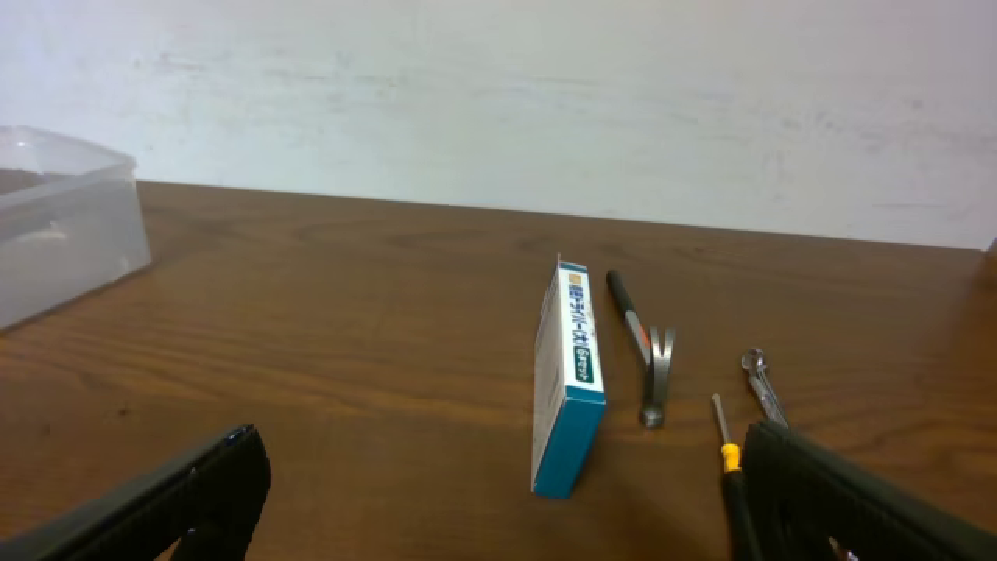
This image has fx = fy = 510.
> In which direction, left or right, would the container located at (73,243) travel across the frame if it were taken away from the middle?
Left
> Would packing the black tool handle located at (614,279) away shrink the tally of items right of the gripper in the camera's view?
Yes
